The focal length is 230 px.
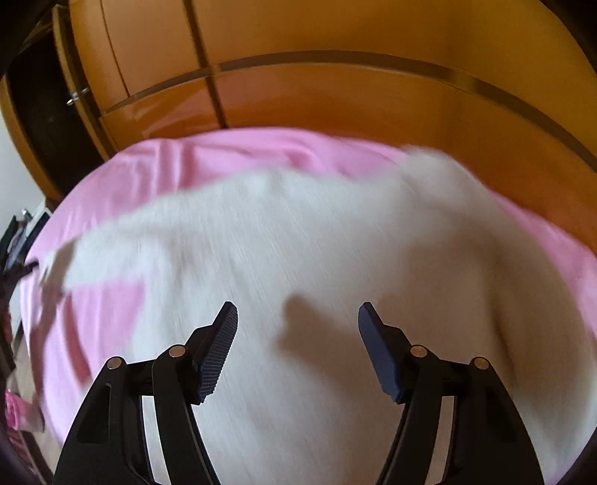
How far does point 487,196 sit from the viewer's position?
229 mm

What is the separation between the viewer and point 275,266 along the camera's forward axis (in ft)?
0.723

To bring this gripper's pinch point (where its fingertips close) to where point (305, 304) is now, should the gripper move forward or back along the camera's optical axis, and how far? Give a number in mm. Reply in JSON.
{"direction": "forward", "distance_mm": 67}

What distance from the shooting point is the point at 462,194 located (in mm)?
235

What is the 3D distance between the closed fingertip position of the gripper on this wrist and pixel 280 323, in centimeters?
6.8

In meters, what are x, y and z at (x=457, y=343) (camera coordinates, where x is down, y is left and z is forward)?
(0.080, -0.137, 0.153)

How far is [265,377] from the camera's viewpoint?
16.5cm

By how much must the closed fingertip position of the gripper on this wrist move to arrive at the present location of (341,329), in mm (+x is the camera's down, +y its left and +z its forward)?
(29, -34, 50)

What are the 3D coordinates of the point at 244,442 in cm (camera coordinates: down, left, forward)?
(15.1, 4.2, 13.1)

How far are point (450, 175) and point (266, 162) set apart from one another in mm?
257

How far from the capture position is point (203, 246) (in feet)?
0.800

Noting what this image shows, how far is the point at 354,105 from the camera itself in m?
0.271

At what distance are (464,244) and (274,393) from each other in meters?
0.236

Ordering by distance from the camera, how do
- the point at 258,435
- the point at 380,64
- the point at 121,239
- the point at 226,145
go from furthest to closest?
1. the point at 226,145
2. the point at 121,239
3. the point at 380,64
4. the point at 258,435

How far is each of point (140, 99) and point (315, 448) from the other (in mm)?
795

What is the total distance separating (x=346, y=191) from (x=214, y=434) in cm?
28.2

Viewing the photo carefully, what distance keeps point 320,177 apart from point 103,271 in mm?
338

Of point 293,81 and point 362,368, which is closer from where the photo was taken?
point 362,368

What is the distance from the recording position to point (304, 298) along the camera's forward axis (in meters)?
0.199

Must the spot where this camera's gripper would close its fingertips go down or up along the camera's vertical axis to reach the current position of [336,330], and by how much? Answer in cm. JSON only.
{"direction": "down", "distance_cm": 3.0}

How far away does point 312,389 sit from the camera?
157mm

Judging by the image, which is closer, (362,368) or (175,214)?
(362,368)

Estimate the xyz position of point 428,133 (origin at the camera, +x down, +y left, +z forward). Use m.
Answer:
(-0.156, -0.174, 0.245)

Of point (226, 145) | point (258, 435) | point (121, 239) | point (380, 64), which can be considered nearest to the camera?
point (258, 435)

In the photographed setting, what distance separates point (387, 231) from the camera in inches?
8.87

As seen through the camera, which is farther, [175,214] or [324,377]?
[175,214]

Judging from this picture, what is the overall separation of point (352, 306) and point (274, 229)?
0.113 metres
